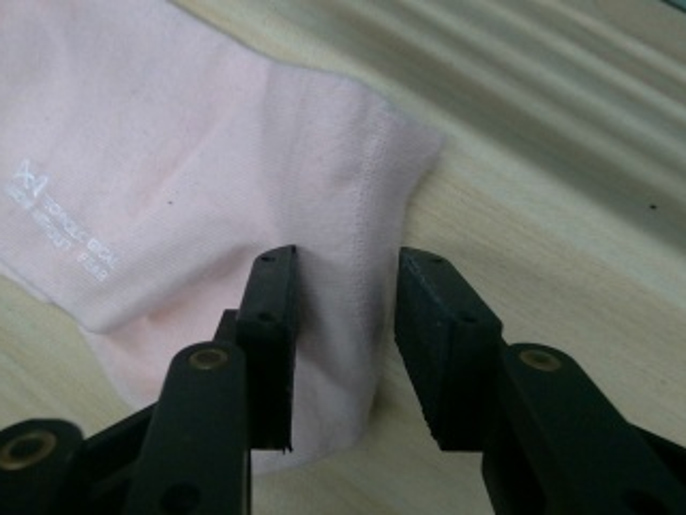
The point at column 669, row 127 is at a depth of 4.5 inches.
The direct distance between the point at column 669, row 127 and the point at column 254, row 346 works out to 4.3 inches.
The scene depth at the point at column 684, row 71 is 4.5 inches.
